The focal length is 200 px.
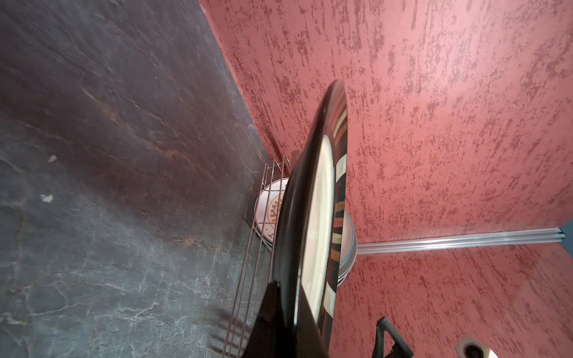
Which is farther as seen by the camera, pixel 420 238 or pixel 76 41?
pixel 420 238

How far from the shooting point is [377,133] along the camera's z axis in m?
0.546

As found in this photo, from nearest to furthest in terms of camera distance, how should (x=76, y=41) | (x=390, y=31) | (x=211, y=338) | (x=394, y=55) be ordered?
(x=76, y=41)
(x=211, y=338)
(x=390, y=31)
(x=394, y=55)

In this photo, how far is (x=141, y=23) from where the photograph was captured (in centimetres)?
25.1

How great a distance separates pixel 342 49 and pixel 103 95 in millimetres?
418

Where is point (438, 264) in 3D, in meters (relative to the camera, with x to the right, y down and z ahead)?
(0.642, 0.336, 0.831)

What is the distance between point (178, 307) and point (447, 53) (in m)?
0.620

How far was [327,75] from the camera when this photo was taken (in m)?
0.465

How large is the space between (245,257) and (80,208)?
0.906ft

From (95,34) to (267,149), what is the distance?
1.503 ft

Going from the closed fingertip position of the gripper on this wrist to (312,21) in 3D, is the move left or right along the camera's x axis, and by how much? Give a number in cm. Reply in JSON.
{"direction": "right", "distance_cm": 5.8}

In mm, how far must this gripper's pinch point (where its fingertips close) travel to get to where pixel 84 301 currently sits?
180

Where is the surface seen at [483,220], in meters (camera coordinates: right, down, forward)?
(0.752, 0.152, 0.755)

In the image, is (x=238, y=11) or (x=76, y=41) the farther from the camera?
(x=238, y=11)

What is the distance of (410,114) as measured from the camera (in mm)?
499

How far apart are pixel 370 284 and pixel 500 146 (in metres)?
0.642

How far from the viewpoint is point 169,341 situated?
225mm

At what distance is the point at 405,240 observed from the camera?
89.8cm

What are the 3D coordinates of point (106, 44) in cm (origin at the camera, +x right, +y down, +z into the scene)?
(-18.3, -12.9, 20.7)

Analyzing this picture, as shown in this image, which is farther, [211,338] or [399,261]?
[399,261]

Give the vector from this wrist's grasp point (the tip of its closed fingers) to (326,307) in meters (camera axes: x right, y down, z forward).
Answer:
(0.039, 0.059, 0.086)

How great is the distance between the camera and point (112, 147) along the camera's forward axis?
19.8cm

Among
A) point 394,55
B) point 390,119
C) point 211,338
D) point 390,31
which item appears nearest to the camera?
point 211,338

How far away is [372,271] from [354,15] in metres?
0.891

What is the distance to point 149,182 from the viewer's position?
0.230m

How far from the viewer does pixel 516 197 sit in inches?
25.69

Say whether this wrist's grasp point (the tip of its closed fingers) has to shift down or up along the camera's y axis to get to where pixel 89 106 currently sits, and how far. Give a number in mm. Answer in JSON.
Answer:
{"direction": "up", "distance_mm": 111}
